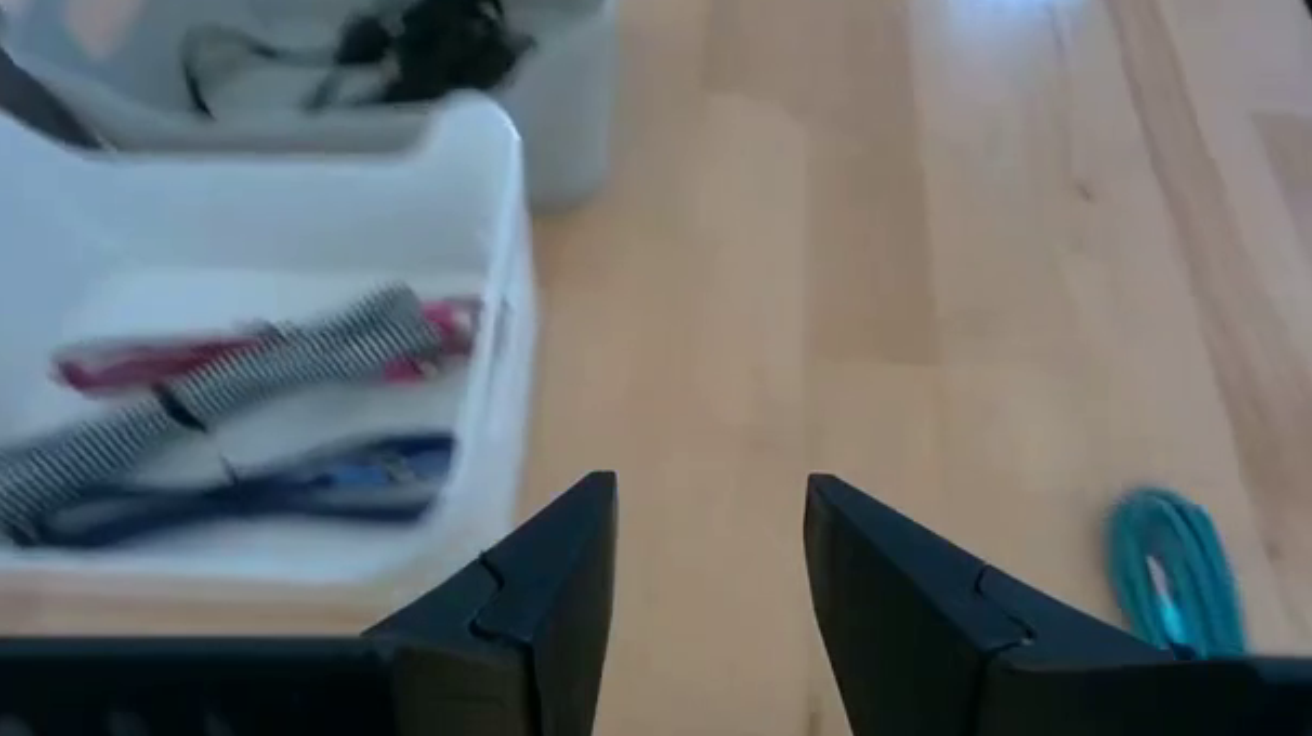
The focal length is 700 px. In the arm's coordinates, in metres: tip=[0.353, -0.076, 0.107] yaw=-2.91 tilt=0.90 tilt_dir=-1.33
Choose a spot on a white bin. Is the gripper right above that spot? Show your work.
White bin: pixel (89, 35)
Spot straight below the gripper: (685, 646)
Gap right in the picture ≈ -0.219 m
Gap up in the picture ≈ 0.206 m
Picture right, in the arm's axes = (cos(yaw), sin(yaw)) = (cos(-2.91), sin(-2.91)) = (-0.973, -0.230)
Picture up, in the arm's axes = (-sin(yaw), cos(yaw)) = (0.230, -0.973)
Move = gap right * picture right + gap up * picture up = -0.219 * (-0.973, -0.230) + 0.206 * (0.230, -0.973) = (0.260, -0.150) m
New position = tip + move = (0.353, -0.076) + (0.260, -0.150) = (0.613, -0.226) m
Length of the move = sqrt(0.260^2 + (-0.150)^2) = 0.300 m
Lined up (within 0.02 m)? 0.300 >= 0.02, so no
